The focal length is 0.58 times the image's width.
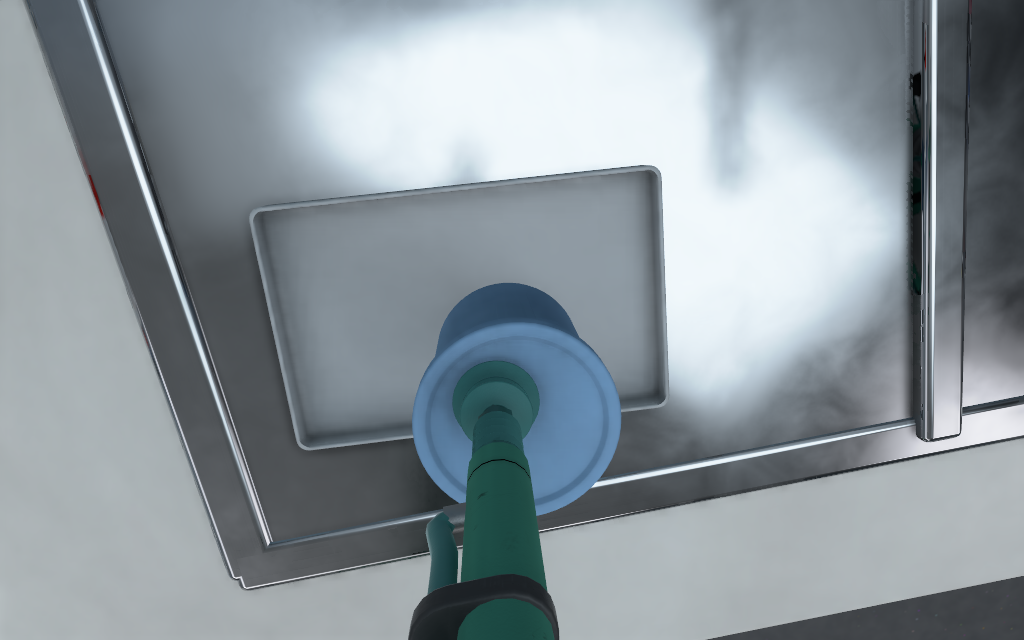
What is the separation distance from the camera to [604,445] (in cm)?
23.5

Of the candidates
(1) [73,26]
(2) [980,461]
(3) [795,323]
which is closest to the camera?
(1) [73,26]

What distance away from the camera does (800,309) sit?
0.418 metres

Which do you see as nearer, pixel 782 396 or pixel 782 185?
pixel 782 185

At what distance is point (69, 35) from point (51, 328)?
17.8cm

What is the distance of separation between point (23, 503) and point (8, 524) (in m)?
0.021

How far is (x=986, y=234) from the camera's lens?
0.413 meters

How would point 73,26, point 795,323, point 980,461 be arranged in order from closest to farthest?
point 73,26 → point 795,323 → point 980,461

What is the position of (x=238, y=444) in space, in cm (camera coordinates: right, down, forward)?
(-18.8, 8.5, 41.6)

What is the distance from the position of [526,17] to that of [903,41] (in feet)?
0.772

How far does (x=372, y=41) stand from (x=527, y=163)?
0.378 ft

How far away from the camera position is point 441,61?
36.2 centimetres

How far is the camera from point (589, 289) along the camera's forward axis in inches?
15.88

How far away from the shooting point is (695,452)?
0.441m

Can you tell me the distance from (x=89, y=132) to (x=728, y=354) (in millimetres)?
426

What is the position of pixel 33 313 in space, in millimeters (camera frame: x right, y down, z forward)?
(-304, -4, 386)

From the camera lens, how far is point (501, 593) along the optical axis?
11.0 cm

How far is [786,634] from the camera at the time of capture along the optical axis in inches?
64.15

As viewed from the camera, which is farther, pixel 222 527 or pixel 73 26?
pixel 222 527

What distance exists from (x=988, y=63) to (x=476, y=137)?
0.327 meters

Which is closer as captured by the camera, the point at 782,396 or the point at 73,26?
the point at 73,26

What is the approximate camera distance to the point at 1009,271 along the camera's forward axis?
1.382ft

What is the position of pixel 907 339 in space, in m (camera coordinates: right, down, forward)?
(0.280, 0.014, 0.429)
